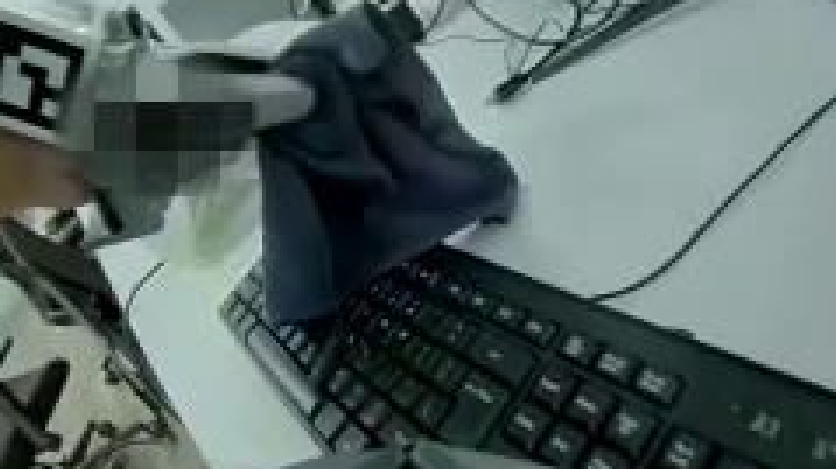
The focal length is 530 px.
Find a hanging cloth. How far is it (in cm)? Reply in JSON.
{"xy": [369, 166], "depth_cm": 31.7}
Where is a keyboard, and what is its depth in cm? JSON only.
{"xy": [596, 386], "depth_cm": 20.1}
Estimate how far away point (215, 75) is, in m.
0.29
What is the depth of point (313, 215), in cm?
31.4
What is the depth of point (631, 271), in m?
0.26
